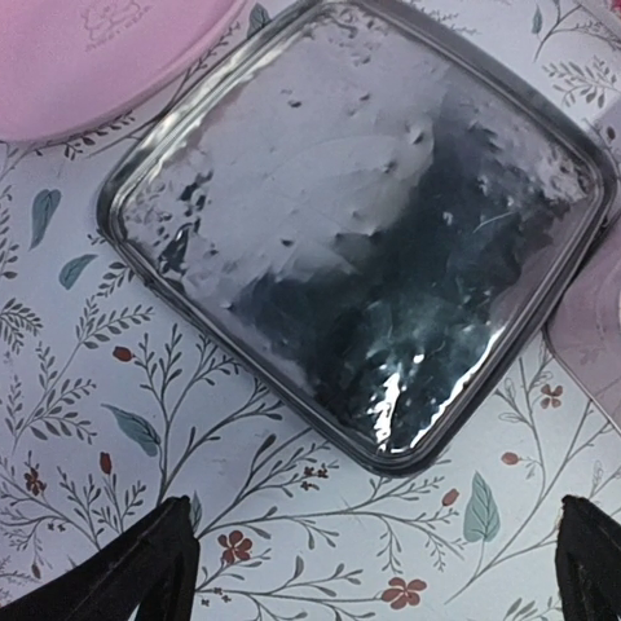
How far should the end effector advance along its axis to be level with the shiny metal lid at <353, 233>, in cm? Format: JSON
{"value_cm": 11.4}
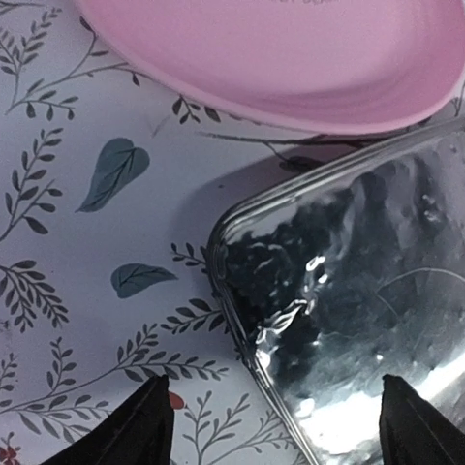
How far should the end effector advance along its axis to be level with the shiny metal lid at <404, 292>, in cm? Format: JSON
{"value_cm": 5.1}
